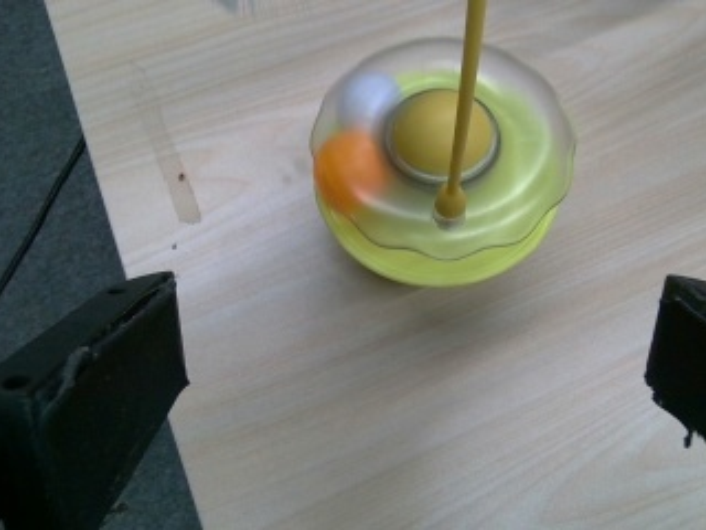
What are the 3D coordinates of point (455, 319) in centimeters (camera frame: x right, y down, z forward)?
(4.2, 2.2, 19.4)

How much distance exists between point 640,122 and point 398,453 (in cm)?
18.5

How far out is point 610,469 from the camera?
176 millimetres

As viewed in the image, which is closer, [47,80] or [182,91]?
[182,91]

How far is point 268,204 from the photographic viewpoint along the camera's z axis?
0.21 m

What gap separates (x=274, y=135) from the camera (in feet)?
0.72

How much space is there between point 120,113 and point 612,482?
0.26 meters

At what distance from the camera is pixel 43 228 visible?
0.88 m

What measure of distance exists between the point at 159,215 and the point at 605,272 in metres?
0.19

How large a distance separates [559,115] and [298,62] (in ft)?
0.42

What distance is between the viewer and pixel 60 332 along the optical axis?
0.230ft

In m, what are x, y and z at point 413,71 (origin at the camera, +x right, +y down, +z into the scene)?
(0.021, -0.066, 0.164)

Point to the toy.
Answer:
[444, 166]

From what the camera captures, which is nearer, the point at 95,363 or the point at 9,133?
the point at 95,363

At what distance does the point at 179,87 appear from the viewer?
227 millimetres

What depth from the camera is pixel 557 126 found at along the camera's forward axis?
152 mm

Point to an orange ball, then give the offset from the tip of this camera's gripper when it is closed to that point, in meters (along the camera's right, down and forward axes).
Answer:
[347,168], offset (-0.015, -0.038, 0.041)

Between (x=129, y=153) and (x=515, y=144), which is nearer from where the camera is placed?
(x=515, y=144)

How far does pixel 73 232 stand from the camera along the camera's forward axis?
87.8 cm
